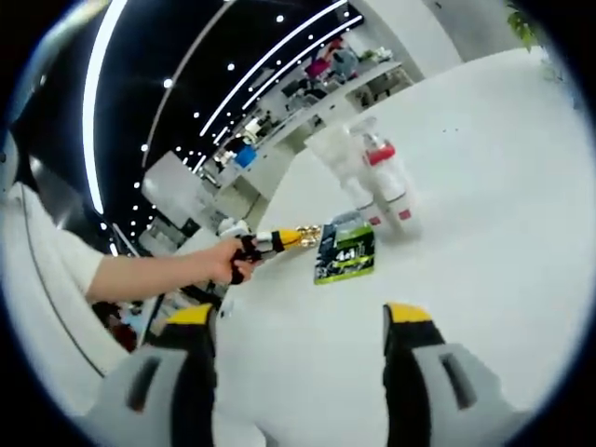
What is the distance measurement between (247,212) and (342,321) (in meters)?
3.676

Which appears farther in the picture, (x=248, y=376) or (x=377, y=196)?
(x=248, y=376)

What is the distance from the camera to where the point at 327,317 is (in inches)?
10.36

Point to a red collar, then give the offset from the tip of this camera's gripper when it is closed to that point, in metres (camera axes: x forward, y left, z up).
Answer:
[381,155], offset (0.084, -0.088, 0.135)

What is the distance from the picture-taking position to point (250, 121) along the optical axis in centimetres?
459.1

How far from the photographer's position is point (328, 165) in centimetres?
25.4

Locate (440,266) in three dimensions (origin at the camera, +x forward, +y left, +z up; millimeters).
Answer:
(189, -172, -56)

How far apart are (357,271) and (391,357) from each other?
226 mm

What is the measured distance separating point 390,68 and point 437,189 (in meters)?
2.195

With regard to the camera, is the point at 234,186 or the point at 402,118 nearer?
the point at 402,118

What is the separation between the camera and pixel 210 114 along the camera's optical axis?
4.175m

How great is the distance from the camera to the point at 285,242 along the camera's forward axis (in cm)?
41.5

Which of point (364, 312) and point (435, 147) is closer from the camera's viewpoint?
point (364, 312)

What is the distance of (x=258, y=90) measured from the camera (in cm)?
437.2

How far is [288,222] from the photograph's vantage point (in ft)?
1.886

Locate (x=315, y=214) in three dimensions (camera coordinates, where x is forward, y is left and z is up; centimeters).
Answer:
(49.2, -4.0, 1.7)

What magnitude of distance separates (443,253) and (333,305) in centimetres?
17.4

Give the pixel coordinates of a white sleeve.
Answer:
(76, 261)

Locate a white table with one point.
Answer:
(494, 242)

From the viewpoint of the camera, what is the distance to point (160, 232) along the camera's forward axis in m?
4.176
